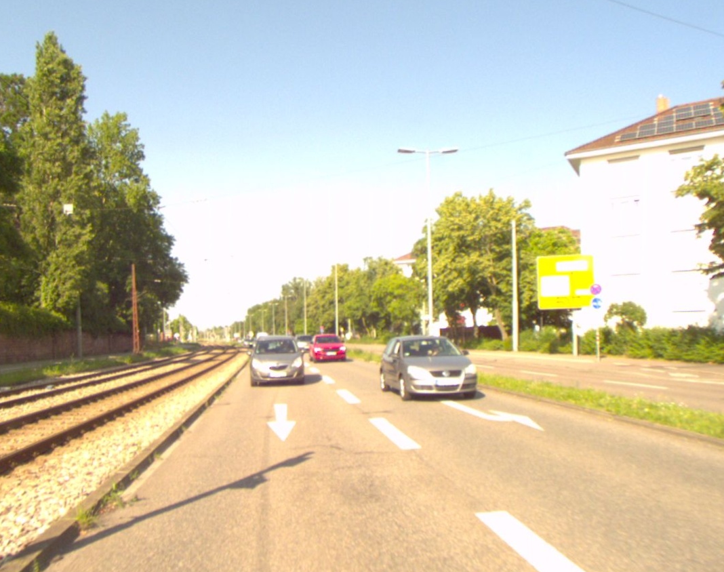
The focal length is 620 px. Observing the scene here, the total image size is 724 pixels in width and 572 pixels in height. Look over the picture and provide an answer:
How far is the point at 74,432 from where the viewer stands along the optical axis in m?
10.3

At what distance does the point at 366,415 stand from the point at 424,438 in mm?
2972

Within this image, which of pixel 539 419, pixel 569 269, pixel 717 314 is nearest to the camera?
pixel 539 419

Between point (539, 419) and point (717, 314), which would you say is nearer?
point (539, 419)

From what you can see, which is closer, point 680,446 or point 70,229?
point 680,446

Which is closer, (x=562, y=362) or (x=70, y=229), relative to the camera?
(x=562, y=362)

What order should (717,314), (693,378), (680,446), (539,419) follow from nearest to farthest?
(680,446) → (539,419) → (693,378) → (717,314)

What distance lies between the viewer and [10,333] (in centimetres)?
3236

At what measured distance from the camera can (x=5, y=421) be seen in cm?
1153

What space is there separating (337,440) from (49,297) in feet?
125

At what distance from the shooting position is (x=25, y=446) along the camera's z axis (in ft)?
29.4

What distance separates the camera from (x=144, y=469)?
281 inches

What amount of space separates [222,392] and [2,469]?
10.2 m

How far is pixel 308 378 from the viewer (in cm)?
2205

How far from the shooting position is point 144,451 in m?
8.34

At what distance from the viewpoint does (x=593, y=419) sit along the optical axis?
36.3 ft

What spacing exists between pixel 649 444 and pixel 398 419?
4316 mm

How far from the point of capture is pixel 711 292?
43.5m

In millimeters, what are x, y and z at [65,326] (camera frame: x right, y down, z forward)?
(-20775, 2780, 40187)

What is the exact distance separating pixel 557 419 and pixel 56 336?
3744 centimetres

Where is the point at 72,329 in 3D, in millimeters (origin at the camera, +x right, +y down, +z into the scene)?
(-21358, 3135, 42461)

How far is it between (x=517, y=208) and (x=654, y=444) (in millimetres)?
43365

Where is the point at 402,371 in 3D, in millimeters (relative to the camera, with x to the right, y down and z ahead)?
(818, 2040, 14675)
